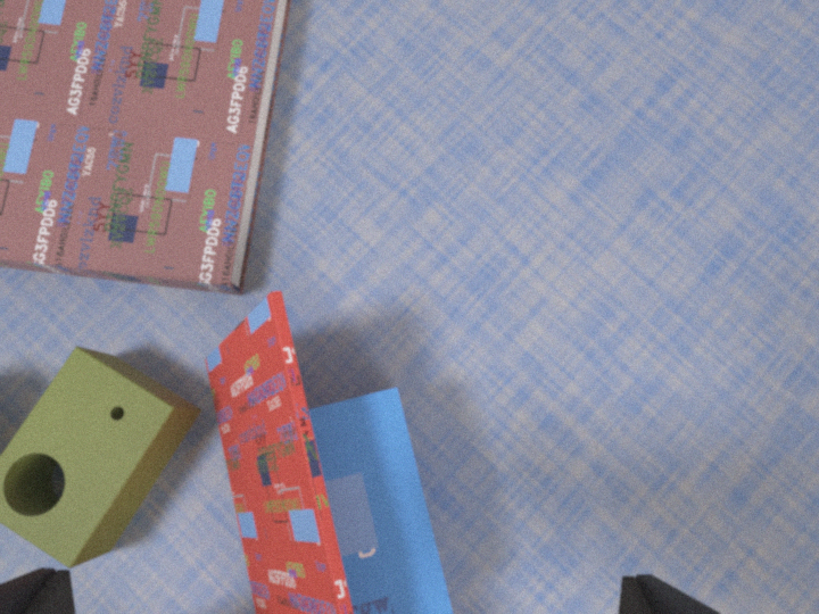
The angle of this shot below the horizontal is 80°.
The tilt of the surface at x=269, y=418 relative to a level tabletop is 62°.
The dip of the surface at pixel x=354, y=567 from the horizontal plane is 0°.
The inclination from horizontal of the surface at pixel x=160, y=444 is 90°.
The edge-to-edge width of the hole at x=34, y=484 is 2 cm.
